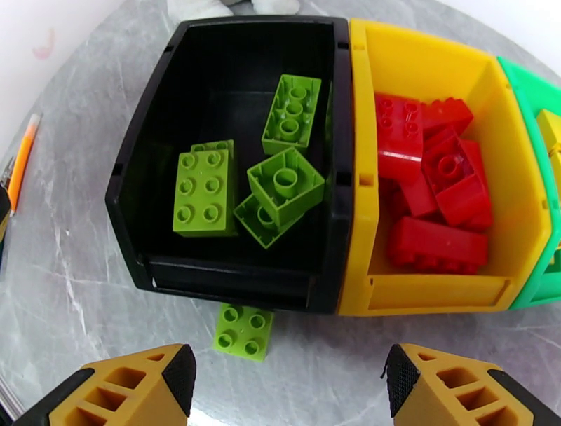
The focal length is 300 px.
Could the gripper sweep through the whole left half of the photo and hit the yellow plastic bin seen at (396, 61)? no
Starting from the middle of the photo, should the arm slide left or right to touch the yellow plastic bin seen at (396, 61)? right
